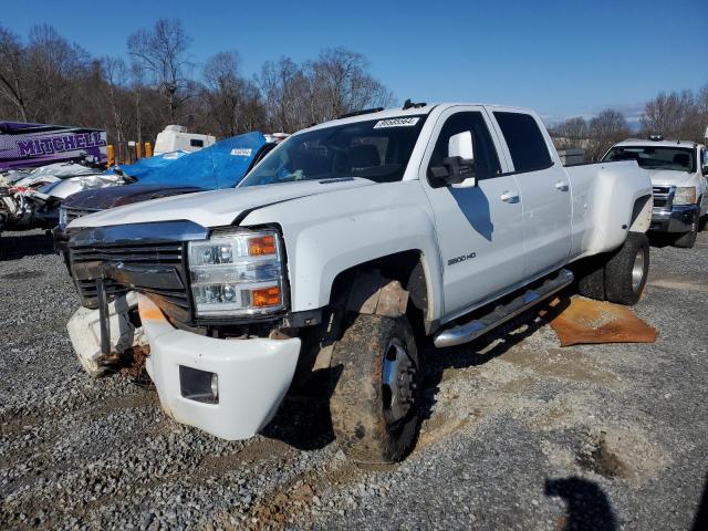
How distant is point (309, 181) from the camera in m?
3.38

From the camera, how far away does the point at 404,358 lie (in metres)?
3.04

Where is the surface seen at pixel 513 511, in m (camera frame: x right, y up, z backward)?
(0.76, -1.16, -2.65)

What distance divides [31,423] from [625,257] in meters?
5.44

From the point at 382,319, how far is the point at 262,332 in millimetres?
646

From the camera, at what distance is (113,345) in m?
3.28

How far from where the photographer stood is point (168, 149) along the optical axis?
15758mm

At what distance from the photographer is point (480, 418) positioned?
3.56m

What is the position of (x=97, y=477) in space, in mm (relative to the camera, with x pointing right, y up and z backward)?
(-1345, -1113, -2939)

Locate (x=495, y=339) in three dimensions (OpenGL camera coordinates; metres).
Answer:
(1.28, -0.67, -5.08)

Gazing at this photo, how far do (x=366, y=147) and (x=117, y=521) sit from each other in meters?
2.61

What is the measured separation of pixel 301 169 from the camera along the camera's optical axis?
3969 mm

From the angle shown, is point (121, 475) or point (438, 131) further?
point (438, 131)

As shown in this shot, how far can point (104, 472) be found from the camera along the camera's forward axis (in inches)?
117

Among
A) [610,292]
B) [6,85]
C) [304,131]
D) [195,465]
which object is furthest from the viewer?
[6,85]

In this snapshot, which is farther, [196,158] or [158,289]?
[196,158]

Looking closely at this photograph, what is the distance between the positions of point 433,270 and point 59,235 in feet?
7.45

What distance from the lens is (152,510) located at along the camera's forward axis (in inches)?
105

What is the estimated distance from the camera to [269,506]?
8.88 feet

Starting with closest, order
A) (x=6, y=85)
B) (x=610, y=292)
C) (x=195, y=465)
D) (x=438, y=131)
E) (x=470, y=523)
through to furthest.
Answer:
(x=470, y=523), (x=195, y=465), (x=438, y=131), (x=610, y=292), (x=6, y=85)

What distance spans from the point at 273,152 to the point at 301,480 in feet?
8.38

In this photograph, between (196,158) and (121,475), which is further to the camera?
(196,158)

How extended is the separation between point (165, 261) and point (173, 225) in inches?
6.9
